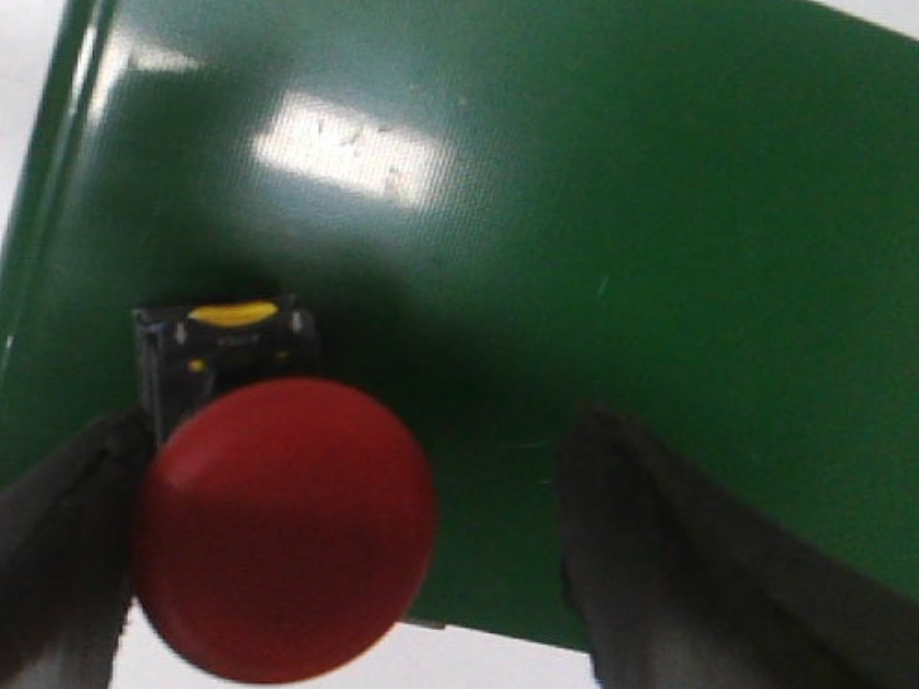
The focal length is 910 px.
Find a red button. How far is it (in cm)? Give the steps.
Location: (282, 532)
Endpoints: (134, 530), (434, 530)
Span in the image = 434 − 134 = 300 px
Physical span ≈ 4.0 cm
Depth = focal length × physical span ÷ span in the image = 910 × 4.0 ÷ 300 = 12.1 cm
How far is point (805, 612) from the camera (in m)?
0.072
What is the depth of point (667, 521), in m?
0.093
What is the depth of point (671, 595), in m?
0.091
